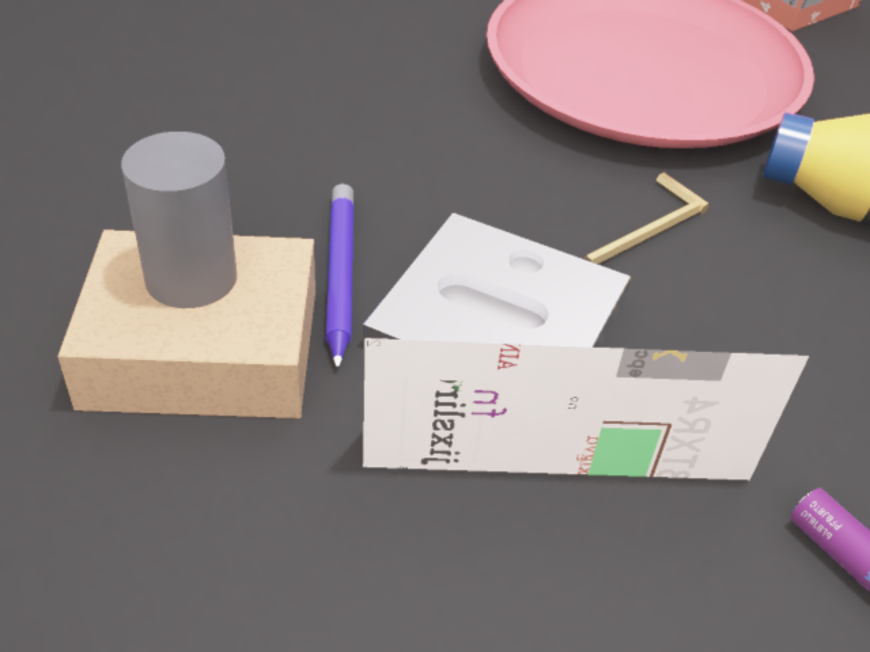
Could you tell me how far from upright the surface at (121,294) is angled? 90°
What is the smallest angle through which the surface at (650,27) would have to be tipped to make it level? 0°
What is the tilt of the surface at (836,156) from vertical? 33°
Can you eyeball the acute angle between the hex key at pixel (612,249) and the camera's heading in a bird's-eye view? 49°
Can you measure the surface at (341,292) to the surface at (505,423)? 9.6 cm
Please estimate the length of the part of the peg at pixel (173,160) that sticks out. 5.1 cm
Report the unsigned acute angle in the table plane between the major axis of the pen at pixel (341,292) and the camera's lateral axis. 87°
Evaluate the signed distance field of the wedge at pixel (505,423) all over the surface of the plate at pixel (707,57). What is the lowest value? 16.1 cm
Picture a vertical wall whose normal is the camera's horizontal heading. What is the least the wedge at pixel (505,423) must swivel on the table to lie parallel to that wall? 0°
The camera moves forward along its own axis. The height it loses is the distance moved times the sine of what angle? 45°
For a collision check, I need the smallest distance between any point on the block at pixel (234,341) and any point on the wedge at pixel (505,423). 2.3 cm
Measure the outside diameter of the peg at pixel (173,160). 3.2 cm
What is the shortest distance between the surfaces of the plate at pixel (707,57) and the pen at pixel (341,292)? 10.4 cm
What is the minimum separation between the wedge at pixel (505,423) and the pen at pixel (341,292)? 2.8 cm
